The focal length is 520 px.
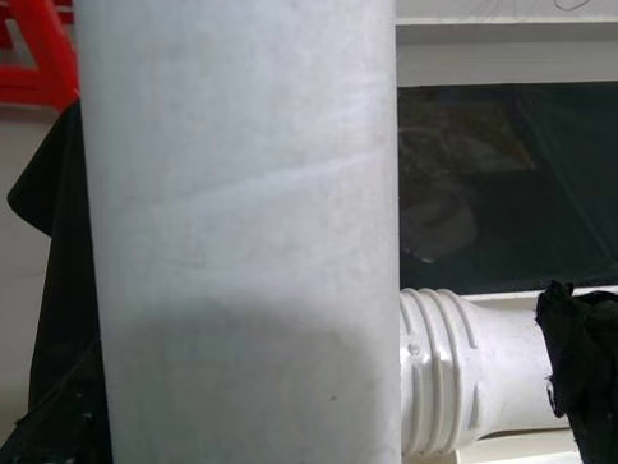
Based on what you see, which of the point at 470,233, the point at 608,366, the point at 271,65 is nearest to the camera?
the point at 271,65

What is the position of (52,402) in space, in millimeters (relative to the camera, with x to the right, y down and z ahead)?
(-34, 23, 70)

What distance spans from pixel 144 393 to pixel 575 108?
33.7 cm

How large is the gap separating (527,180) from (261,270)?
0.850 feet

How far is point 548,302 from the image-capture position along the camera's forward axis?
0.096m

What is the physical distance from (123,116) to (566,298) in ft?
0.260

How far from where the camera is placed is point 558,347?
9.0 cm

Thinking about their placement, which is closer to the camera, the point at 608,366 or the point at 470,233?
the point at 608,366

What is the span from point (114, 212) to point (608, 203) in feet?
0.935

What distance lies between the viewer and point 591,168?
0.959 feet

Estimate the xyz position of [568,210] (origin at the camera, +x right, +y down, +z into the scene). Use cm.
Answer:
(13.8, -1.1, 27.1)

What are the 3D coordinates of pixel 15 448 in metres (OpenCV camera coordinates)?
(-0.037, 0.027, 0.065)

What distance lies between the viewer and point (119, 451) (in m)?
0.066

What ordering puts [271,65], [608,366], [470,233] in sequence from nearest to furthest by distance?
[271,65] → [608,366] → [470,233]

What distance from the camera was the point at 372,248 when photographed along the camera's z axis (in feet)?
0.201

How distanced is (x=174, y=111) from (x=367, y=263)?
1.07 inches

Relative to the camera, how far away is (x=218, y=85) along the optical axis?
5.6 cm

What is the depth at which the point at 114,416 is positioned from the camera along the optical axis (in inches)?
2.56

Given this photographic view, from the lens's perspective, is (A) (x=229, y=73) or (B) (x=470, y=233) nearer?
(A) (x=229, y=73)

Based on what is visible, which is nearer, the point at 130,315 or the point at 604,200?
the point at 130,315

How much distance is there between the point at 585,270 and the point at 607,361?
0.193 meters

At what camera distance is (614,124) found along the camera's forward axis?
0.318m

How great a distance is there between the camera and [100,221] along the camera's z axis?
0.063 meters
